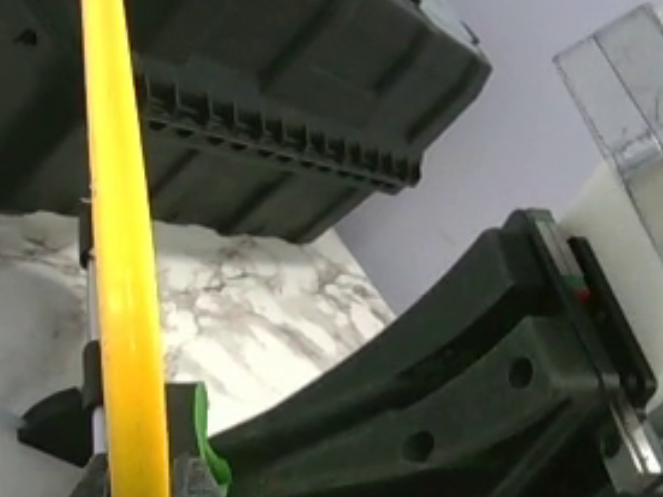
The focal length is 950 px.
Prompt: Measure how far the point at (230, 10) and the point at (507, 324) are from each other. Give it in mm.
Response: 300 mm

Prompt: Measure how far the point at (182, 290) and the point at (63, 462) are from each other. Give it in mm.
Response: 207 mm

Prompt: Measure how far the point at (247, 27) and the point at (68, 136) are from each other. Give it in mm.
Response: 110 mm

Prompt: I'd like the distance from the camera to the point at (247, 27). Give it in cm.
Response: 51.1 cm

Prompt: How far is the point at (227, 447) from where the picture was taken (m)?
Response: 0.257 m

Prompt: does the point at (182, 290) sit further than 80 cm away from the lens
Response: No

